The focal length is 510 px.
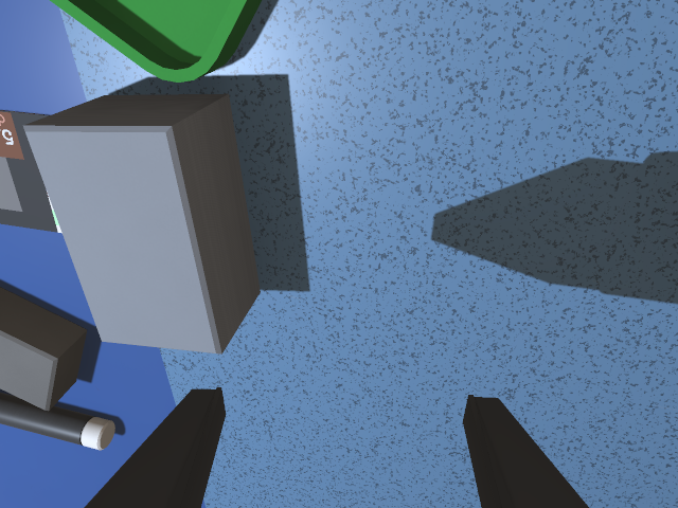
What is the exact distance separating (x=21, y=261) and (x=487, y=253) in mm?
216

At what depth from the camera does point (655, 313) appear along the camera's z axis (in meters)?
0.187

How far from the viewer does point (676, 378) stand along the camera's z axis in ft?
0.651

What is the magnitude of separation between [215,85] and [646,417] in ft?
0.711

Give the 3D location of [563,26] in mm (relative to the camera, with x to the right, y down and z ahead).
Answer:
(66, -67, 148)

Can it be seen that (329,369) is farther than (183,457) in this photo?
Yes

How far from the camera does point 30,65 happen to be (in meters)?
0.191

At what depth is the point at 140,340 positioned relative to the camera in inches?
7.42

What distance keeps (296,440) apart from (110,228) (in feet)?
0.512

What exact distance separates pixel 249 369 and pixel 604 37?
19.7 centimetres

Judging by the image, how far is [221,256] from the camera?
0.180 meters

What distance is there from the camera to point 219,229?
0.177 metres

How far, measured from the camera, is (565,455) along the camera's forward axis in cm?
23.1

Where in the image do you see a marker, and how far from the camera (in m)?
(56,422), 0.283 m

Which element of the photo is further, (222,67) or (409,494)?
(409,494)

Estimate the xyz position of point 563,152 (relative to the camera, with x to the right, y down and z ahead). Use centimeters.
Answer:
(7.3, -3.3, 16.6)

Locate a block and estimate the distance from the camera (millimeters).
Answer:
[153, 216], 159 millimeters

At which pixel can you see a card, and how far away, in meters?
(22, 177), 0.218 meters

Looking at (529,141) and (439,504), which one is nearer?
(529,141)

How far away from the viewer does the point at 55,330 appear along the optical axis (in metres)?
0.249
